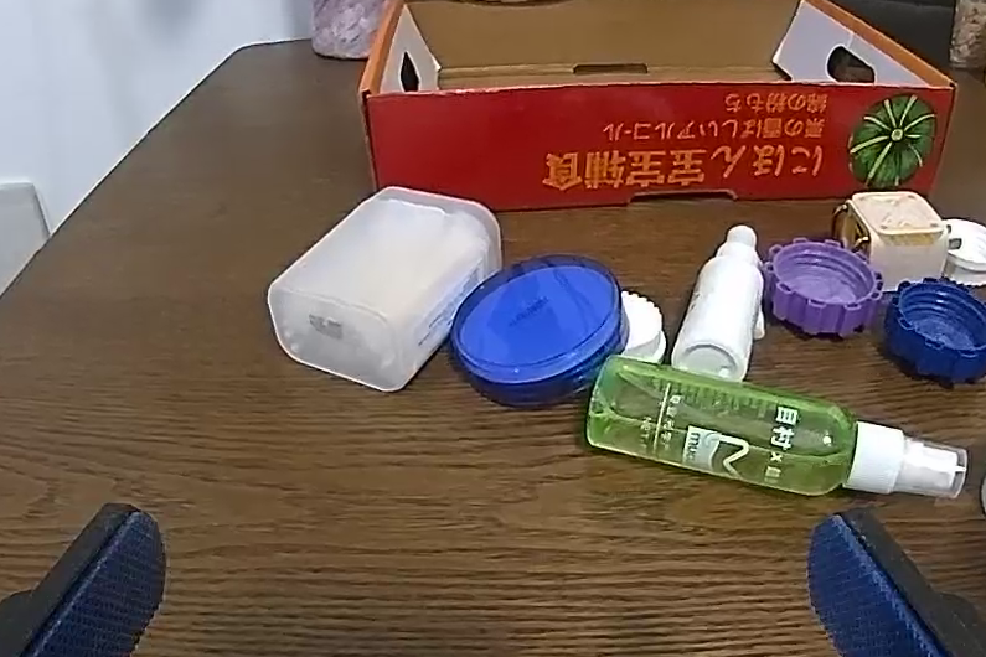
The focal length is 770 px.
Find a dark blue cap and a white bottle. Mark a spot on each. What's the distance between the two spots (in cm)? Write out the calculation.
Dark blue cap: at (533, 336), depth ~ 27.3 cm
White bottle: at (726, 309), depth ~ 27.4 cm
Gap across the image ~ 7.3 cm
Depth gap = 27.4 - 27.3 = 0.1 cm
Straight-line distance = sqrt(gap across the image**2 + depth gap**2) = sqrt(7.3**2 + 0.1**2) = 7.3 cm
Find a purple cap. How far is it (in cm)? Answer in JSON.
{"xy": [822, 286], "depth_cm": 30.6}
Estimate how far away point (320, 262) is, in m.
0.291
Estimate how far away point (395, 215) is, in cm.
31.5
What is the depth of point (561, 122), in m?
0.364
